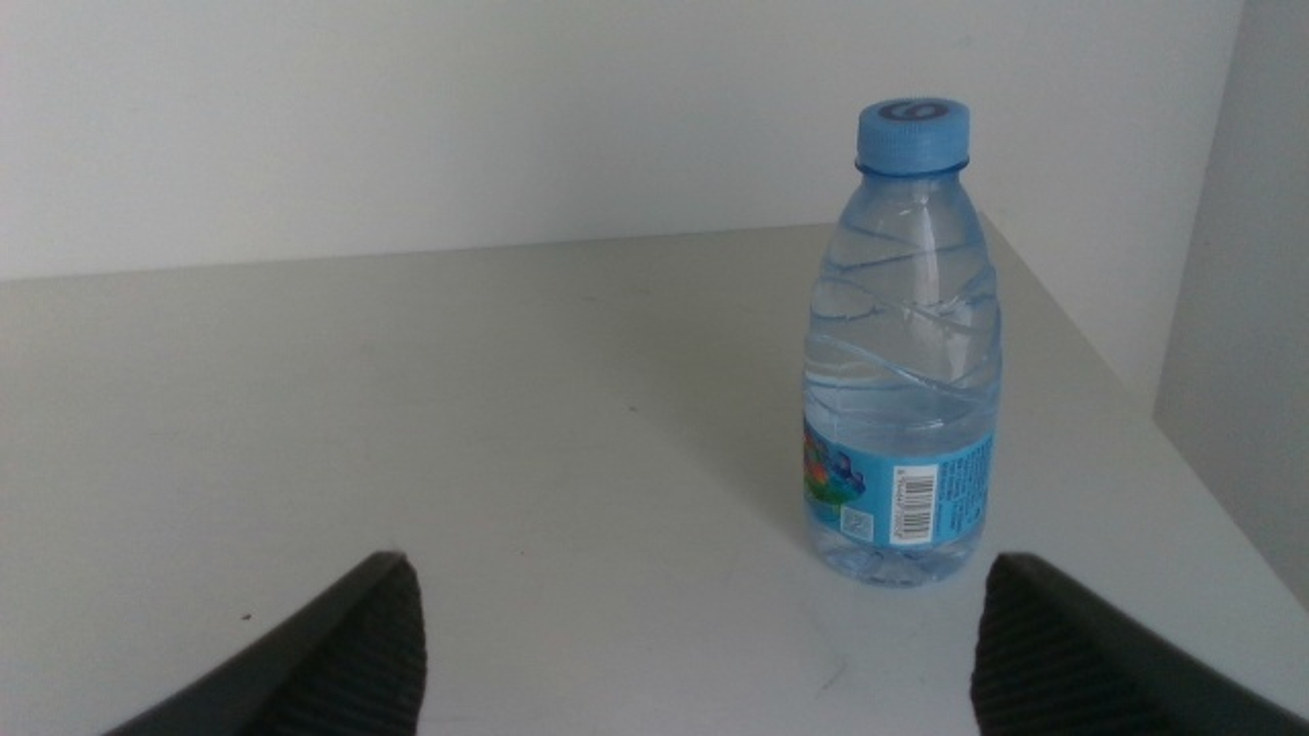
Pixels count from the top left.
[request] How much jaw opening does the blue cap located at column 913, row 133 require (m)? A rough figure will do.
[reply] The blue cap located at column 913, row 133 is roughly 0.03 metres across.
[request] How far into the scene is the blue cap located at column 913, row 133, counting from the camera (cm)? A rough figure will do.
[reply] The range from the camera to the blue cap located at column 913, row 133 is 26 centimetres.
